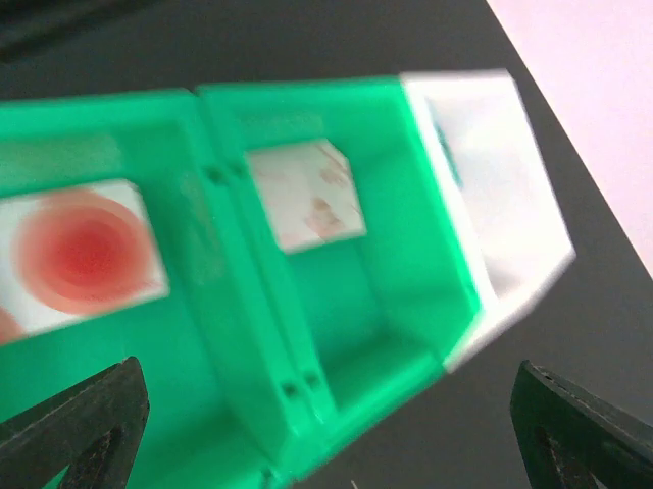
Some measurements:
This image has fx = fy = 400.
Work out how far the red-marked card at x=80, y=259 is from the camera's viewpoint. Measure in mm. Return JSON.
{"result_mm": 176}
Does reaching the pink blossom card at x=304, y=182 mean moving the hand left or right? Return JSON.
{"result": "left"}
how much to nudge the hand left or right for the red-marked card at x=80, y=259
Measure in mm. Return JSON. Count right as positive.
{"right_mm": -112}
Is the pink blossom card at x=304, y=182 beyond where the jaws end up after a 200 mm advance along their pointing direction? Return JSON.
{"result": false}
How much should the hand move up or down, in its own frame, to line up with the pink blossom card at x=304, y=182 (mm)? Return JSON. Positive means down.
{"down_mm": -2}
